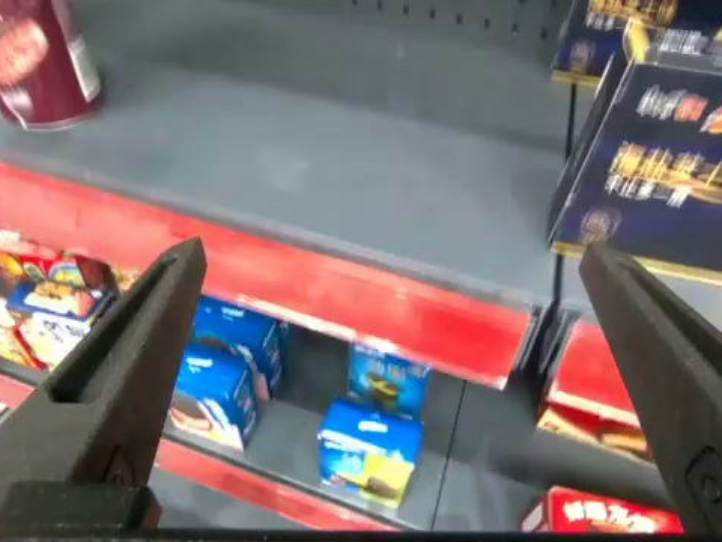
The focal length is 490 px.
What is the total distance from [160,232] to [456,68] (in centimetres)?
25.7

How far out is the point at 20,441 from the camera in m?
0.069

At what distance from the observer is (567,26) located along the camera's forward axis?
1.209 ft

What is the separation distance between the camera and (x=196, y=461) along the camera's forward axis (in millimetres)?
584

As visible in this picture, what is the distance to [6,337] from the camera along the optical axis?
0.590 metres

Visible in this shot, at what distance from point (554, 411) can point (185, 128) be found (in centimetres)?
51.0

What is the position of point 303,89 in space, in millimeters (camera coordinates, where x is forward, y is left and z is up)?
(359, 43, 133)

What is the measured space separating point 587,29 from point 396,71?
146 millimetres

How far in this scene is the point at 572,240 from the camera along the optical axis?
0.828 feet

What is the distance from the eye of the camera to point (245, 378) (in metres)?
0.544

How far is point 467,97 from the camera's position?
0.359 m

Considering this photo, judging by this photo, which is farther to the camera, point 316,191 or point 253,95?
point 253,95

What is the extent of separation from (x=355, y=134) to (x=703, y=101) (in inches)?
7.59

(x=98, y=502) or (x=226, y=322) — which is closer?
(x=98, y=502)

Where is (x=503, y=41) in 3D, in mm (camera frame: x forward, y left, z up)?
(416, -121, 195)

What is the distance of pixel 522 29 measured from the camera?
41.7cm

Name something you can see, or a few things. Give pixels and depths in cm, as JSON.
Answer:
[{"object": "dark blue box", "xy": [697, 166], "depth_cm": 21.1}, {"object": "standing can", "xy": [33, 60], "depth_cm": 29.0}]

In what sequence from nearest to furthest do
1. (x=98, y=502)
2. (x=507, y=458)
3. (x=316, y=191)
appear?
(x=98, y=502), (x=316, y=191), (x=507, y=458)
